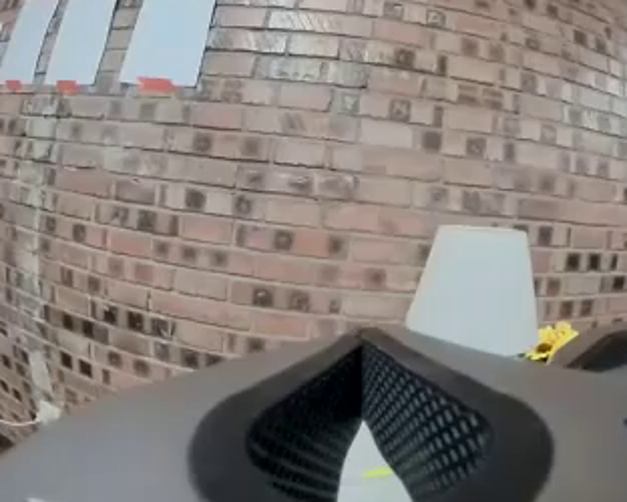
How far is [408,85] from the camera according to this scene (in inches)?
21.64

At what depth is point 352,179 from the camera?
596mm

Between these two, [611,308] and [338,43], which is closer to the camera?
[338,43]

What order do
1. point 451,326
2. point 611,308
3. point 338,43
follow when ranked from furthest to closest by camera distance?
1. point 611,308
2. point 338,43
3. point 451,326

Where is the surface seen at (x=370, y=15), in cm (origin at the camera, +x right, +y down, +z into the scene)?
(11.6, -51.5, 52.5)

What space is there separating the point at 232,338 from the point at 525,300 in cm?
57.3

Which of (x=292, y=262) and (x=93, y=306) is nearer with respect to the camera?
(x=292, y=262)

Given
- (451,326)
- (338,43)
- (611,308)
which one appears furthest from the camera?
(611,308)

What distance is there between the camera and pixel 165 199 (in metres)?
0.634

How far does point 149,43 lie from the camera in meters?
0.572

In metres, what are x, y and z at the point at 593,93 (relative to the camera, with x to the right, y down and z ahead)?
(0.716, -0.370, 0.505)

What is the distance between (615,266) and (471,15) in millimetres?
756

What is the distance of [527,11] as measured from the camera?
48.2cm

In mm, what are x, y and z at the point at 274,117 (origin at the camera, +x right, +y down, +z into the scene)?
(-87, -274, 585)

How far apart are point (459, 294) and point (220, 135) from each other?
1.786 feet

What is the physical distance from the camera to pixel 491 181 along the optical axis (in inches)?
22.56

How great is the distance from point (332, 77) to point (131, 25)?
536mm

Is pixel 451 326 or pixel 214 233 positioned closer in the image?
pixel 451 326

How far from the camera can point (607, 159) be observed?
21.01 inches

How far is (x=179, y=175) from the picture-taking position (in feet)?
2.043

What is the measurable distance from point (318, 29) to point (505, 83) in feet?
1.470

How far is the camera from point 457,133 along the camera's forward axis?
1.839 feet

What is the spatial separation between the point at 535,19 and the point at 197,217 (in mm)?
951
